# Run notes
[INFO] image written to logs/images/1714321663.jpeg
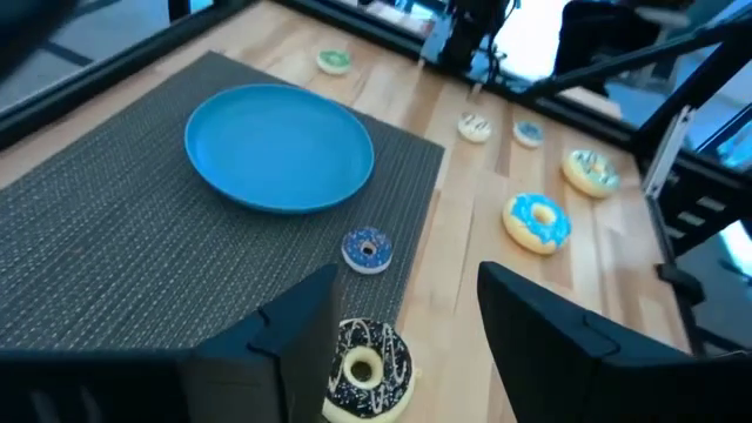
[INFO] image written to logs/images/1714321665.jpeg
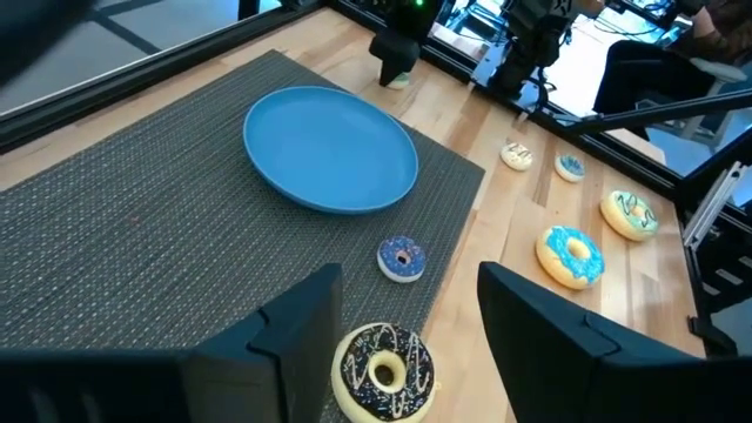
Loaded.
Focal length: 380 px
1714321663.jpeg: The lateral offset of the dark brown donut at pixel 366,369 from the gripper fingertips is 0.8 in to the left.
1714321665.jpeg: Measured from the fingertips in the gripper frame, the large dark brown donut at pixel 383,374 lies 0.3 in to the left, 6.4 in down and 5.5 in forward.
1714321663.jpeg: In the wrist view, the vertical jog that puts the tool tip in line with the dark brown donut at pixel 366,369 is 6.2 in down.
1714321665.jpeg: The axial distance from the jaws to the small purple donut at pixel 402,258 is 9.9 in.
